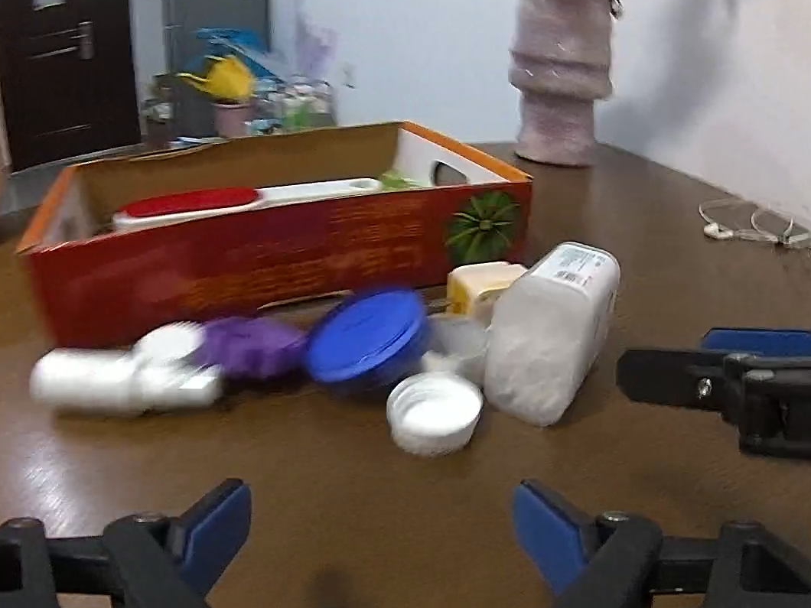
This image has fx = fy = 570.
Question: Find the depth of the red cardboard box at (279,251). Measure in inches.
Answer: approximately 13 in

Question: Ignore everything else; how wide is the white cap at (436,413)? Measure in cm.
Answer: approximately 4 cm

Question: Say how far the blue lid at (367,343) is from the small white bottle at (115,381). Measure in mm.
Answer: approximately 125 mm

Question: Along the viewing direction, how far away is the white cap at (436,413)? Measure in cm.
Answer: approximately 25 cm

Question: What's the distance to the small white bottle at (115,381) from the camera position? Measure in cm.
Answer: approximately 25 cm

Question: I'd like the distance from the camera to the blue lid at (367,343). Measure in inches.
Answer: approximately 11 in

